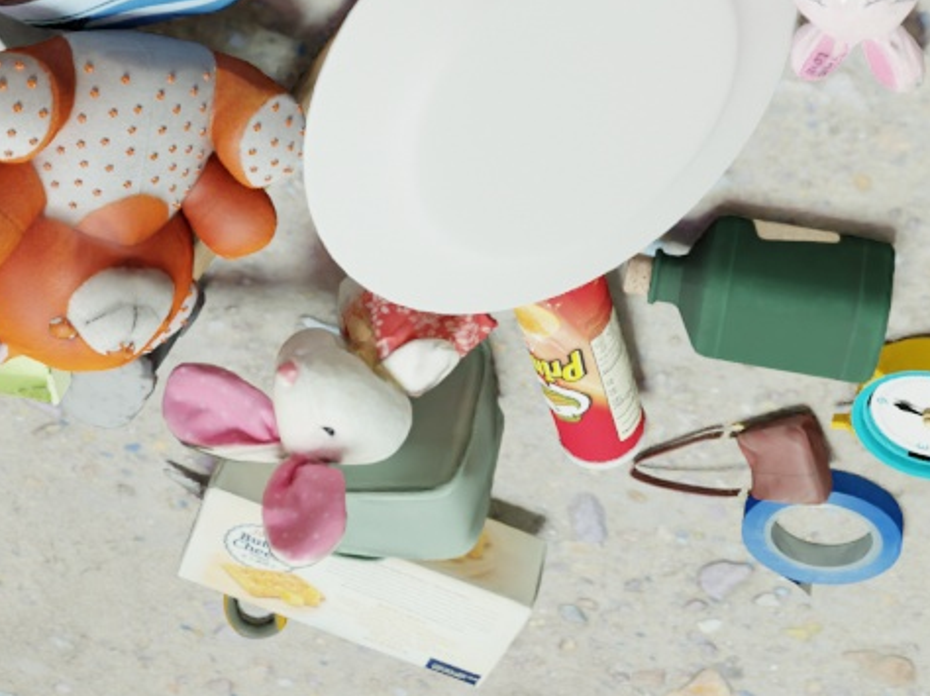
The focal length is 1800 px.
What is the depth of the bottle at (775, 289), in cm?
90.5
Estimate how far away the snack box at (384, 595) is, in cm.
110.9
